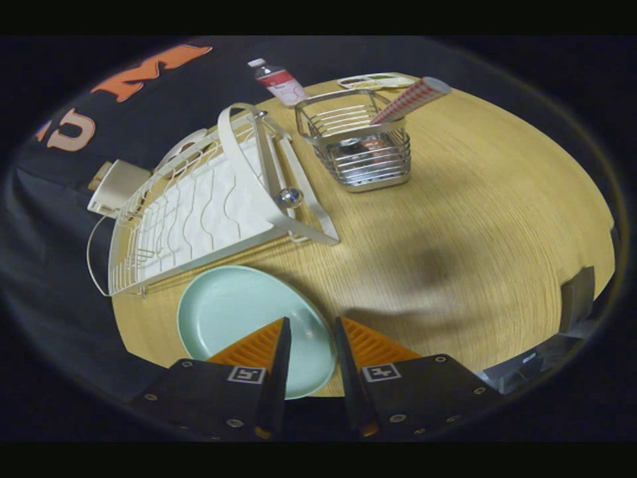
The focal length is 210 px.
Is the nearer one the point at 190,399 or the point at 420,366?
the point at 190,399

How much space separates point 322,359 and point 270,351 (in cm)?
7.7

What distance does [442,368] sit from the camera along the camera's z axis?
0.065 meters

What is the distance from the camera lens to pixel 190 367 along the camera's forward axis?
6.5 cm

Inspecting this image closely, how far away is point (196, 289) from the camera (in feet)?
0.644

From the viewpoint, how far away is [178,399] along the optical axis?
0.143 ft

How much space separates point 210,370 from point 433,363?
0.101 m

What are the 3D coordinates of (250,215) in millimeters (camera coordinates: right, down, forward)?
(-84, -31, 249)

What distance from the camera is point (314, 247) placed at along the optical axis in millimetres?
202

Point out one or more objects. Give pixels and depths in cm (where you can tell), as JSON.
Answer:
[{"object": "dark block", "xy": [576, 299]}, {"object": "white dish rack", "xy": [198, 206]}, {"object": "plastic bottle", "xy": [279, 81]}, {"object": "cream box", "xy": [115, 186]}, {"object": "small flat dish", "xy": [377, 81]}, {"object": "pale green plate", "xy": [231, 311], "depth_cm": 19.5}]

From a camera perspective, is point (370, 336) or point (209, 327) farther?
point (209, 327)

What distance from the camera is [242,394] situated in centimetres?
5.5

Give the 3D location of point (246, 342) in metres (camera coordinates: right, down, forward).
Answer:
(-0.040, 0.058, 0.102)

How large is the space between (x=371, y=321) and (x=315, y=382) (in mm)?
73

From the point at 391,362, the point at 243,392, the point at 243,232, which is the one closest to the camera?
the point at 243,392

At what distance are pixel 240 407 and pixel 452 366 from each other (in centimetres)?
9.1

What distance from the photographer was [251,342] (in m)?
0.102

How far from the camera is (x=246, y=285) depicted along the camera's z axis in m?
0.192
